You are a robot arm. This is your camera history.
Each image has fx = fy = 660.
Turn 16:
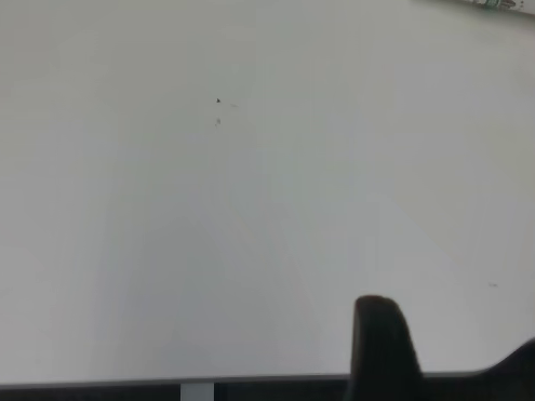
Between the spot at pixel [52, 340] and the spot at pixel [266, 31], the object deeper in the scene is the spot at pixel [266, 31].
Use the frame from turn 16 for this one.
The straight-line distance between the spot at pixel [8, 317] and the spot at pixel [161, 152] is 169 millimetres.
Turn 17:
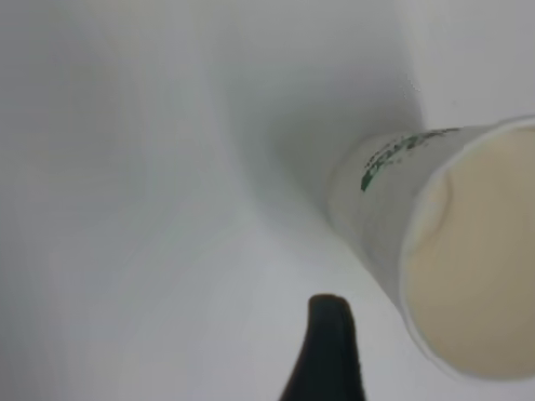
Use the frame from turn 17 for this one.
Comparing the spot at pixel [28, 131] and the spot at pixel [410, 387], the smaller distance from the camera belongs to the spot at pixel [28, 131].
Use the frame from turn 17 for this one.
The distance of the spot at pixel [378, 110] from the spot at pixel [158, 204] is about 114 millimetres.
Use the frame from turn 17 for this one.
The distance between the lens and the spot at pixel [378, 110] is 317 millimetres.
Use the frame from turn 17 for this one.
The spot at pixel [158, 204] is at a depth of 302 millimetres.
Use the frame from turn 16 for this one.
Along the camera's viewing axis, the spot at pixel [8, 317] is 482 millimetres out.
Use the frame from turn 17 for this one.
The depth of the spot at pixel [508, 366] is 221 millimetres.
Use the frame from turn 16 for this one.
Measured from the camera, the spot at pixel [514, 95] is 556 millimetres away.
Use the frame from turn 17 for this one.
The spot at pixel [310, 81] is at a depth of 306 millimetres.
